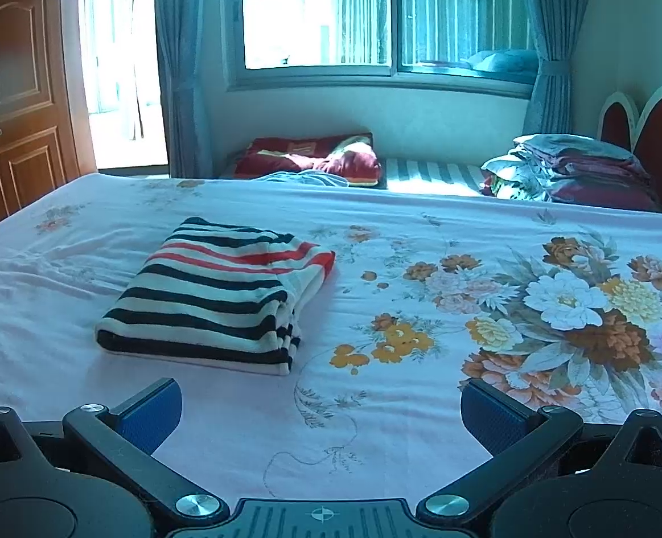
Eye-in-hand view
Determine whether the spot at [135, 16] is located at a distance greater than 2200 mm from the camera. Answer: yes
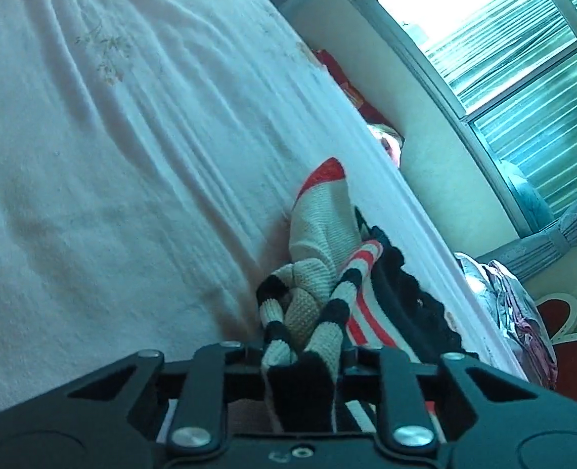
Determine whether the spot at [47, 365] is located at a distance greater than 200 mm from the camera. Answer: no
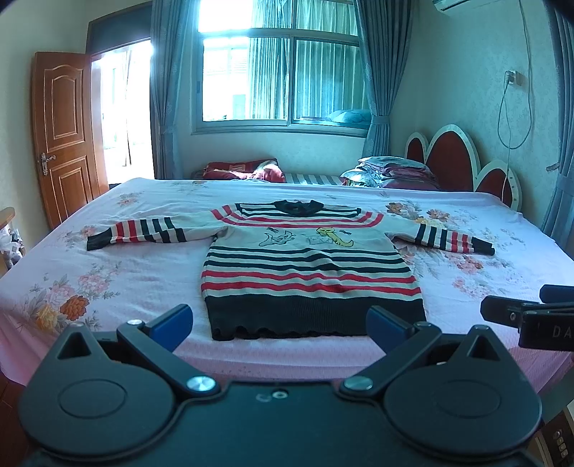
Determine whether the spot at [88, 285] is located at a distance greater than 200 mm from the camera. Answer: yes
